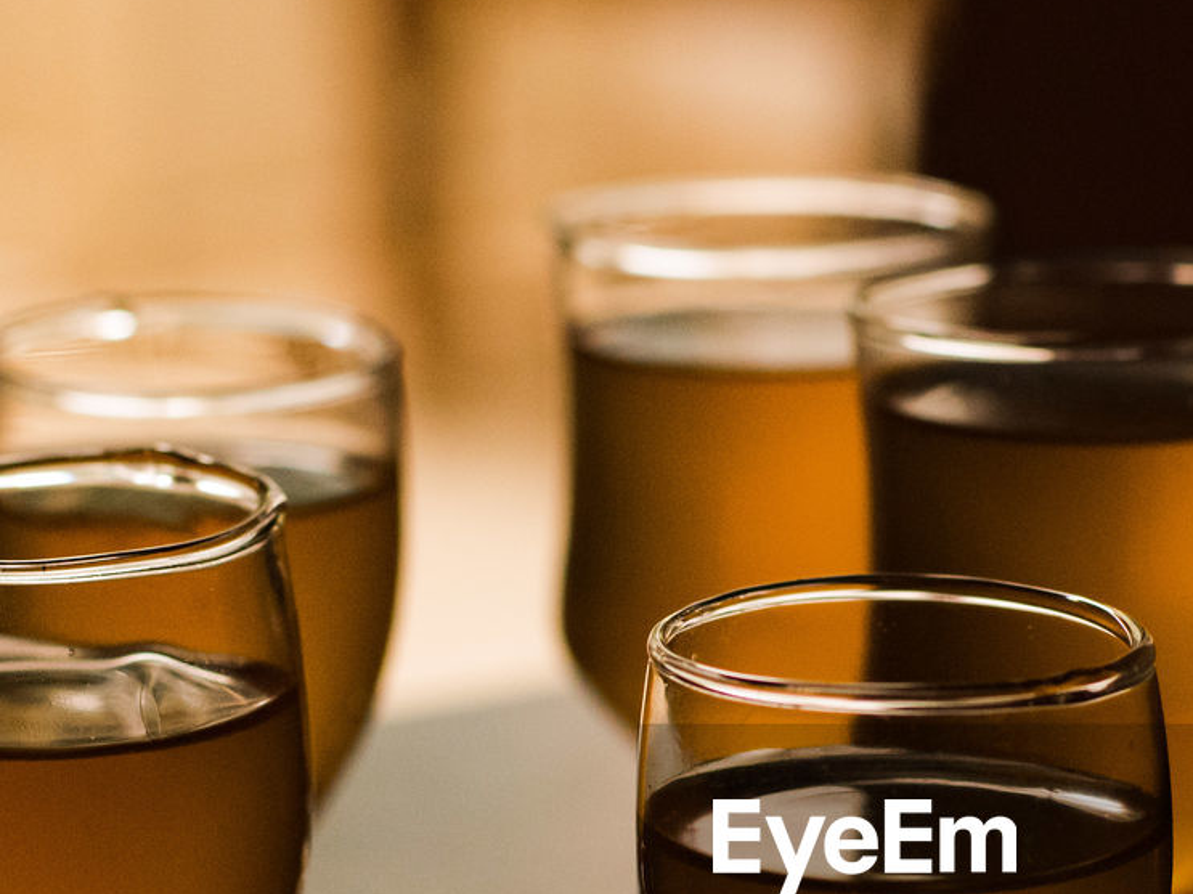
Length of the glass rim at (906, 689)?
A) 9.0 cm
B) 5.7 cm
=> B) 5.7 cm
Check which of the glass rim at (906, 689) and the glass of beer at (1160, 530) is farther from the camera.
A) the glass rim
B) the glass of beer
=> B) the glass of beer
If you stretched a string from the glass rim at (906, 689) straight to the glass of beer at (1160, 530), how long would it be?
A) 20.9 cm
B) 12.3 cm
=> B) 12.3 cm
